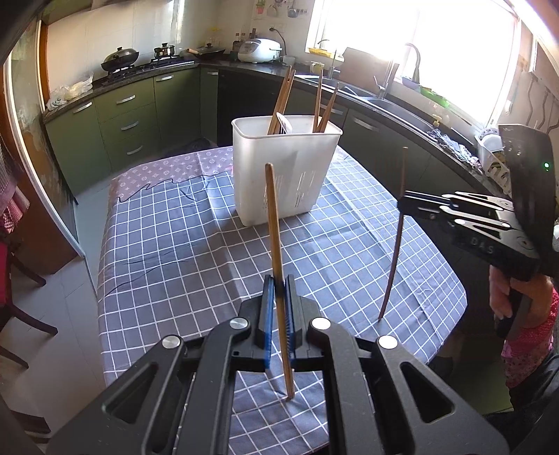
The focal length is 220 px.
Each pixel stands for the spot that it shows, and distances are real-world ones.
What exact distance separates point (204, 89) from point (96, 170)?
1.078 metres

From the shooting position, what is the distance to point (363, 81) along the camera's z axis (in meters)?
1.050

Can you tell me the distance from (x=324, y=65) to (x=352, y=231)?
1.373 m

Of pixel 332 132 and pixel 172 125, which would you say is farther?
pixel 172 125

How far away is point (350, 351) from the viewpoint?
6.0 centimetres

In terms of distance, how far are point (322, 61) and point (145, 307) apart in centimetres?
170.8

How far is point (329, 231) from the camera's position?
0.362m

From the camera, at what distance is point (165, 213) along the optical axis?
33.9 centimetres

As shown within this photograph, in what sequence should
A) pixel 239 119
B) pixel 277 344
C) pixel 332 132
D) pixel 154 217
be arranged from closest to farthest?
pixel 277 344 → pixel 239 119 → pixel 332 132 → pixel 154 217

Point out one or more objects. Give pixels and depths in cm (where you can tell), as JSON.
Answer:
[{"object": "white holder", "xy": [280, 175]}, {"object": "checked cloth", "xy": [168, 245], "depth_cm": 30.0}, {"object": "light chopstick", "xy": [276, 252], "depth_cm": 12.7}, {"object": "spoon", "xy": [283, 123], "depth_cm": 26.2}, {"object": "darker chopstick", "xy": [395, 252]}]

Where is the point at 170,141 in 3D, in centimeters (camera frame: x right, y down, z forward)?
(-93.2, -76.4, 159.1)

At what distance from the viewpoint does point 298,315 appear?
0.085 metres

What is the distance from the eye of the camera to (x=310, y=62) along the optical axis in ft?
3.716

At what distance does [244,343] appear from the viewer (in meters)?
0.071

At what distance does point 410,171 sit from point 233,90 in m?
1.183

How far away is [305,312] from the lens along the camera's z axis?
0.291 ft

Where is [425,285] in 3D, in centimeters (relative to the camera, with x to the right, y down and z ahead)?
(26.7, 10.2, 31.2)

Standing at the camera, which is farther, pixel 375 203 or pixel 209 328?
pixel 375 203
